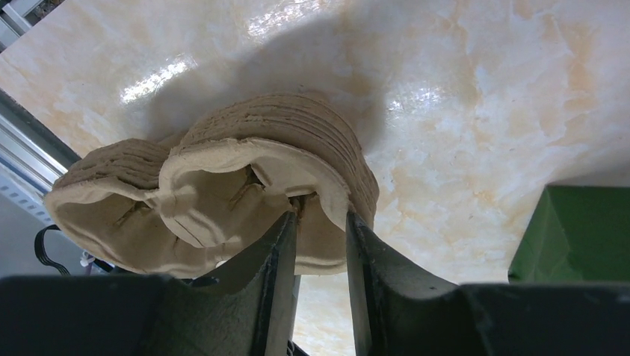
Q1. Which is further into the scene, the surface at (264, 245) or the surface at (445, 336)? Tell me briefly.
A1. The surface at (264, 245) is deeper.

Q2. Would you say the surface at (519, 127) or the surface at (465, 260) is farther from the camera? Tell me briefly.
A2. The surface at (465, 260) is the more distant one.

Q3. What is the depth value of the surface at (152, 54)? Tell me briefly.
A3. About 20.9 cm from the camera.

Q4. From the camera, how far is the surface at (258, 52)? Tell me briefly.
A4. Roughly 19.2 cm.

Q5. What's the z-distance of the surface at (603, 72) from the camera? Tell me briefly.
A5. Approximately 15.9 cm.

